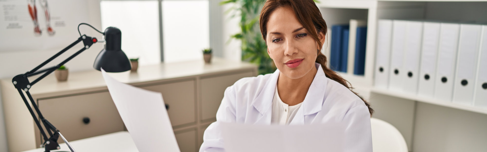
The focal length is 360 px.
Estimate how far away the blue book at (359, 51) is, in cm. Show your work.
Opposite edges: (362, 26), (358, 75)
True size ≈ 26.3 cm
Apparent size = √((362 - 358)² + (75 - 26)²) = 49 px
Depth = focal length × true size / apparent size = 360 × 26.3 / 49 = 193.2 cm
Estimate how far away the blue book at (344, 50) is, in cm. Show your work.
Opposite edges: (345, 28), (342, 72)
True size ≈ 24.7 cm
Apparent size = √((345 - 342)² + (72 - 28)²) = 44 px
Depth = focal length × true size / apparent size = 360 × 24.7 / 44 = 202.1 cm
